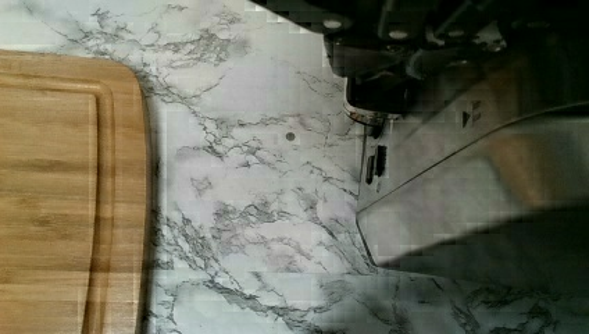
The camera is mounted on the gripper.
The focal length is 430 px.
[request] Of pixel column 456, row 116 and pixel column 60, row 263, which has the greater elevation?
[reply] Pixel column 456, row 116.
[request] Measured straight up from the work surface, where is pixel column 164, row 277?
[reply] 0 mm.
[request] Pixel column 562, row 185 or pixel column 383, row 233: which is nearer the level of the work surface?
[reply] Pixel column 383, row 233.
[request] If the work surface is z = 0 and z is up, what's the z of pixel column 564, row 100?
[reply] 171 mm.
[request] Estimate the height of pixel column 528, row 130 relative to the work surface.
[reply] 161 mm.
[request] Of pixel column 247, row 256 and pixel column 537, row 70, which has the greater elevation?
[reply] Pixel column 537, row 70.
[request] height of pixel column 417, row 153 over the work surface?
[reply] 106 mm.
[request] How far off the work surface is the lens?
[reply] 261 mm.
